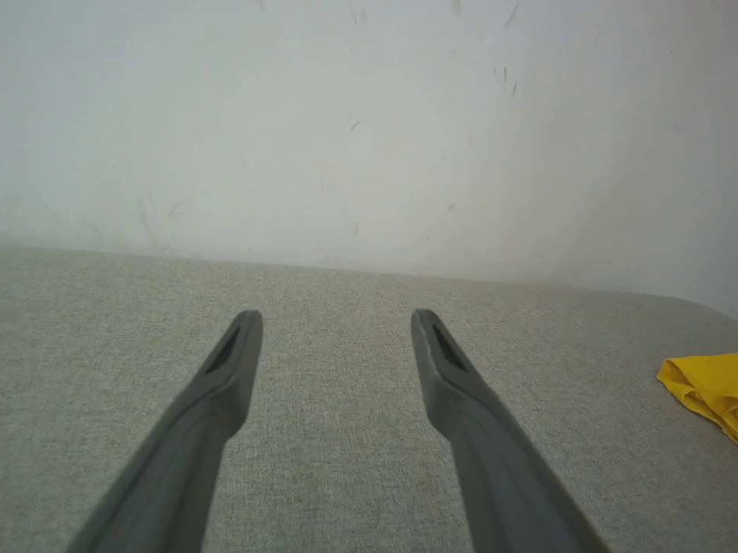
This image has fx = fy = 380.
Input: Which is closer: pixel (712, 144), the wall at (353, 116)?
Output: The wall at (353, 116).
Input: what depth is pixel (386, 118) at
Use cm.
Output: 43.5 centimeters.
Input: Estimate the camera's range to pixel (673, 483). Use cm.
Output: 21.6 centimeters.
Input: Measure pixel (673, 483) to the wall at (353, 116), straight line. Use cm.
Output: 41.3 centimeters.
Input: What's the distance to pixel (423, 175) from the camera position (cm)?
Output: 48.5 centimeters.
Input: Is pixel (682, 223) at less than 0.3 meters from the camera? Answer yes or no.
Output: No.
